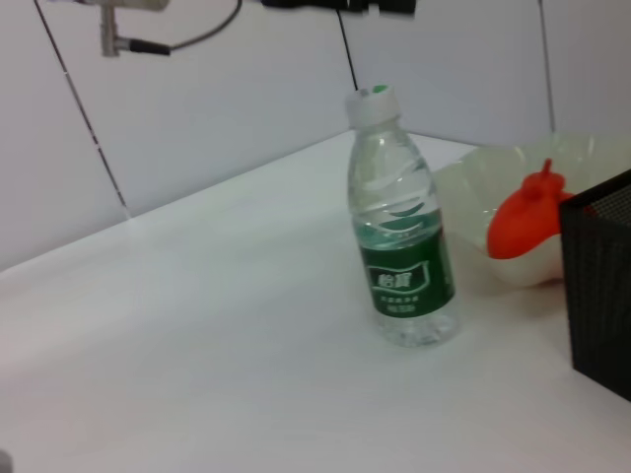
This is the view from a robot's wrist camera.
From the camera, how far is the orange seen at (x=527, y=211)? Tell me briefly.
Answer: From the viewpoint of this photo, the orange seen at (x=527, y=211) is 44.5 cm away.
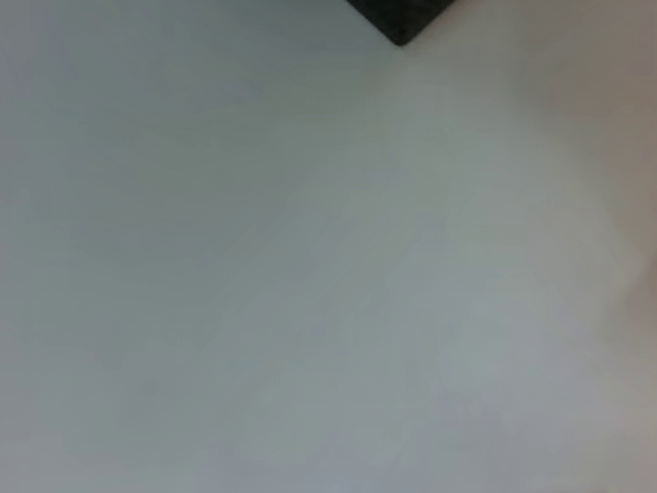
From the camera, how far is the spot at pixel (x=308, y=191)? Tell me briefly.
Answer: From the viewpoint of this photo, the spot at pixel (x=308, y=191) is 21.7 cm away.
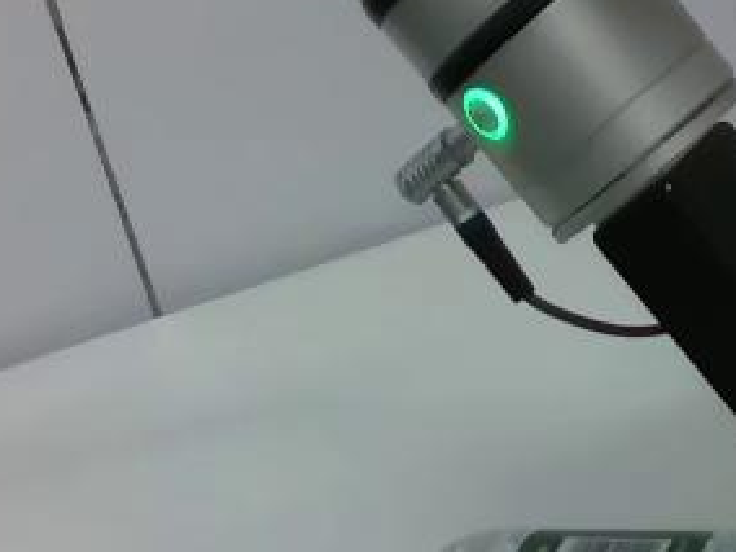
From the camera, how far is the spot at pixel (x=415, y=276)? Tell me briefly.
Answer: From the viewpoint of this photo, the spot at pixel (x=415, y=276) is 87.8 cm away.
